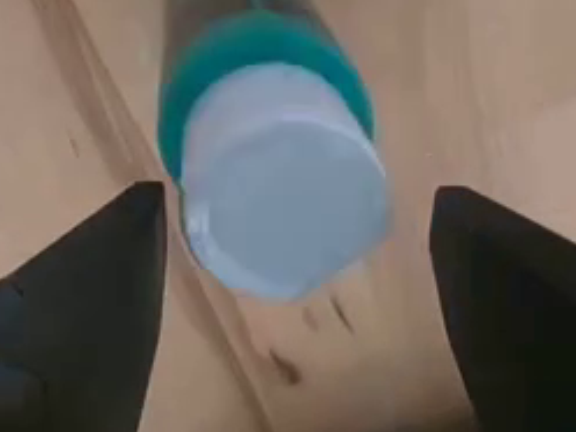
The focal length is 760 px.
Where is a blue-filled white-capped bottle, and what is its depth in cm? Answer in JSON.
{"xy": [263, 98], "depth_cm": 9.8}
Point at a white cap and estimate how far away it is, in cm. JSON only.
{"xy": [279, 175], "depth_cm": 9.3}
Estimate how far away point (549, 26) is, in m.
0.192
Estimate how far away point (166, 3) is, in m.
0.181
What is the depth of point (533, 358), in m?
0.078
